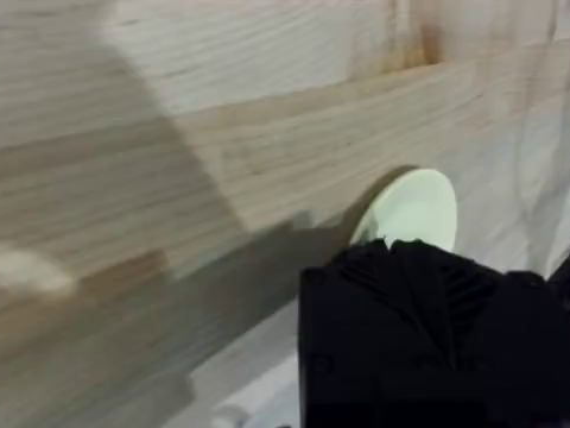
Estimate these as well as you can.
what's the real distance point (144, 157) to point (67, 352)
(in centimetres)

Estimated: 6.1 cm.

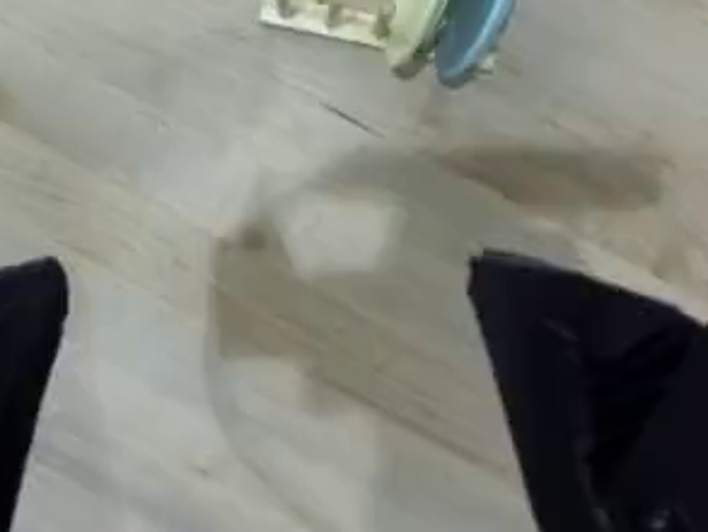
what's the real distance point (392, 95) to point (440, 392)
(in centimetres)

Estimated: 16.3 cm.

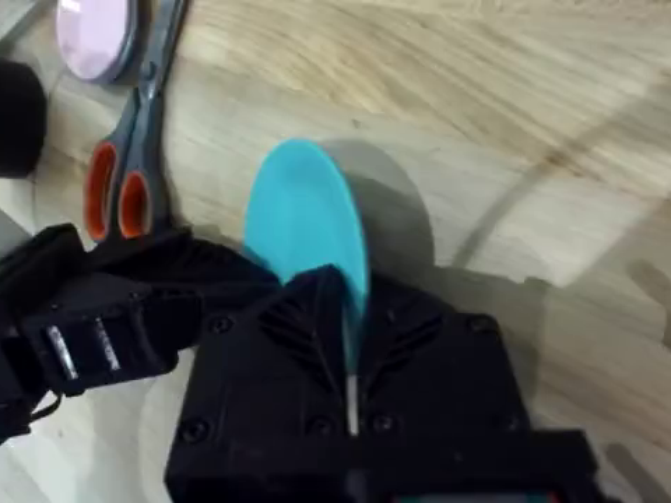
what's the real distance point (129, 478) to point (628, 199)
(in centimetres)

Estimated: 35.3 cm.

